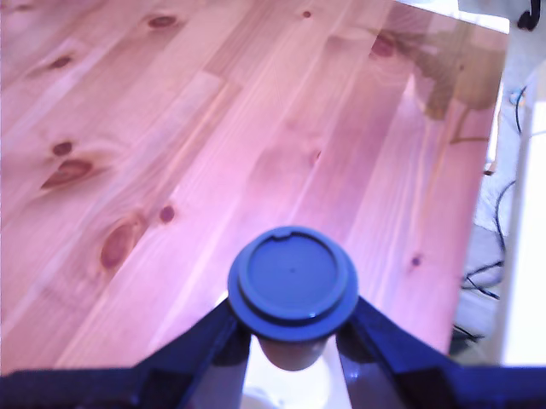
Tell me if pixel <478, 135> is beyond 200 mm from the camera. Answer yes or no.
Yes.
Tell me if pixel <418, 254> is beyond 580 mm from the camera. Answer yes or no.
No.
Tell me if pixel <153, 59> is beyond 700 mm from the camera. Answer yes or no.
No.
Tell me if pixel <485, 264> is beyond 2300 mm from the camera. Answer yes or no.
No.
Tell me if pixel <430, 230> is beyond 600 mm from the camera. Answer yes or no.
No.
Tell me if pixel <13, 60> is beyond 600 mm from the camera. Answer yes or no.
No.
